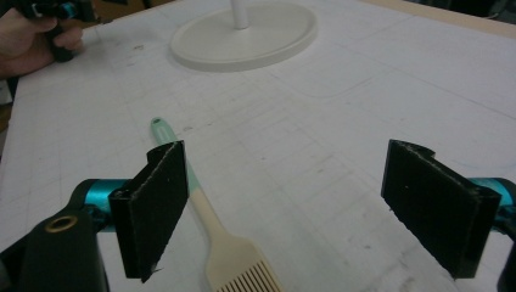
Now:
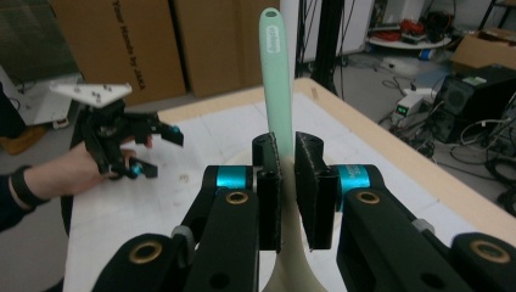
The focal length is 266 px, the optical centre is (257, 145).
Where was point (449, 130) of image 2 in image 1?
hidden
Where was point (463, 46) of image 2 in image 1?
out of view
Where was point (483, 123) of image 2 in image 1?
hidden
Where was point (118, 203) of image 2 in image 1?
[67, 75]
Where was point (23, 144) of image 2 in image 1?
out of view
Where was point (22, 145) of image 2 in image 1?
out of view
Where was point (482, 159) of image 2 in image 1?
hidden
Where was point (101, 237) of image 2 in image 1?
[48, 98]
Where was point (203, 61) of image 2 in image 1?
hidden
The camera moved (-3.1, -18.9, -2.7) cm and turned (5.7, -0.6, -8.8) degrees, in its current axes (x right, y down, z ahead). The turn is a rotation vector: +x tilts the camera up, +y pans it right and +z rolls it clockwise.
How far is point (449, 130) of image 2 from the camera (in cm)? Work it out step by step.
Match in image 1: hidden, so can't triangulate
Estimated depth: about 149.7 cm
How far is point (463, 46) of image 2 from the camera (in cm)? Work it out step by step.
Match in image 1: out of view, so can't triangulate
Estimated depth: about 225.2 cm
